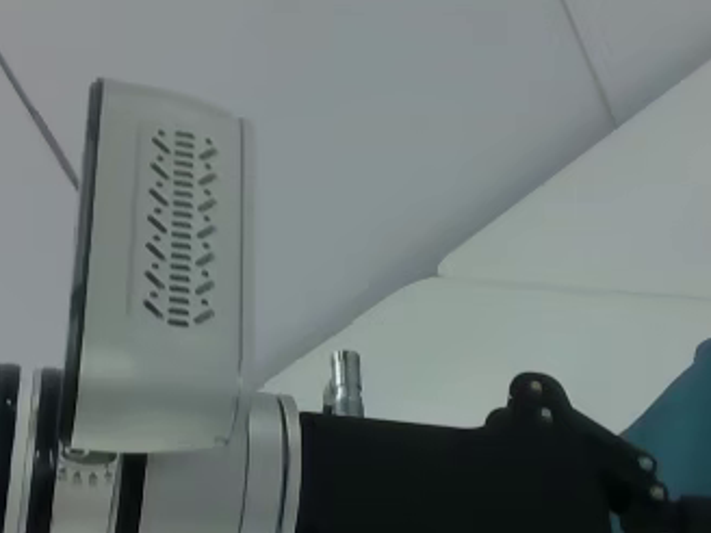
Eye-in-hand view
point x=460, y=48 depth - 94.4 cm
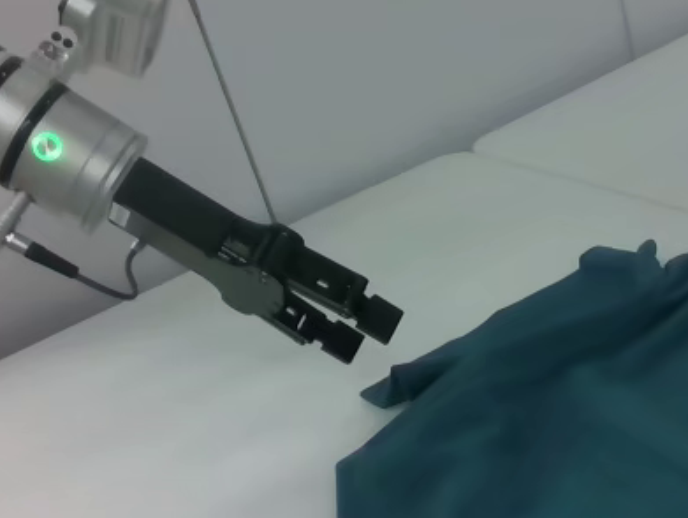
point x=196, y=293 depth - 81.3 cm
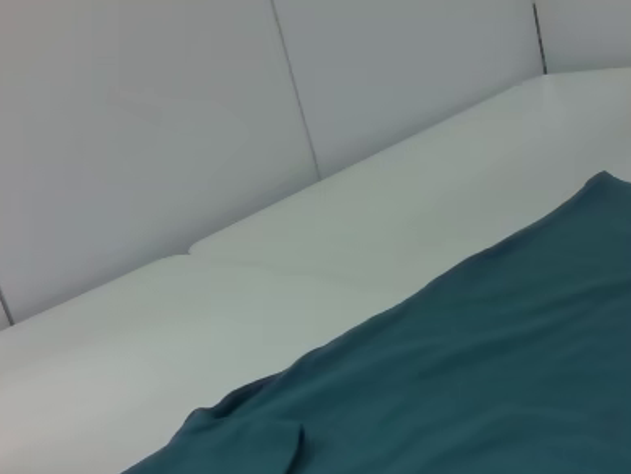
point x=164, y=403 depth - 66.3 cm
